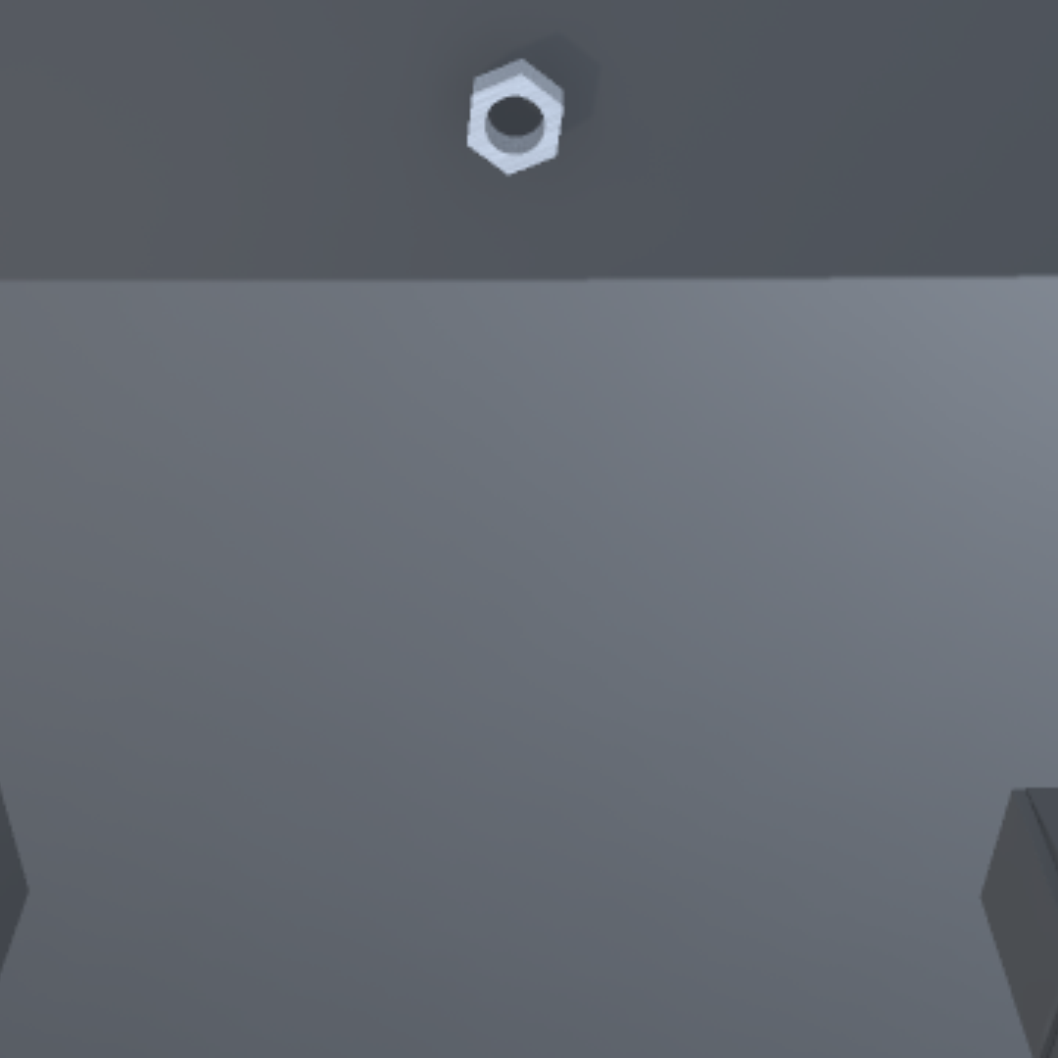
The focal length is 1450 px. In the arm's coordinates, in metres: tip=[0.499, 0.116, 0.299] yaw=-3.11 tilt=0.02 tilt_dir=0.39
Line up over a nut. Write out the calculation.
Nut: pixel (506, 145)
Where the gripper would land: (531, 86)
Gap right in the picture ≈ -0.004 m
Gap up in the picture ≈ -0.011 m
Picture right, in the arm's axes = (cos(yaw), sin(yaw)) = (cos(-3.11), sin(-3.11)) = (-1.000, -0.032)
Picture up, in the arm's axes = (-sin(yaw), cos(yaw)) = (0.032, -1.000)
Move = gap right × picture right + gap up × picture up = -0.004 × (-1.000, -0.032) + (-0.011) × (0.032, -1.000) = (0.004, 0.011) m
Target = tip + move = (0.499, 0.116) + (0.004, 0.011) = (0.503, 0.127) m
Distance to move = √(0.004² + 0.011²) = 0.012 m
Lined up before moving (within 0.02 m)? 0.012 < 0.02, so yes
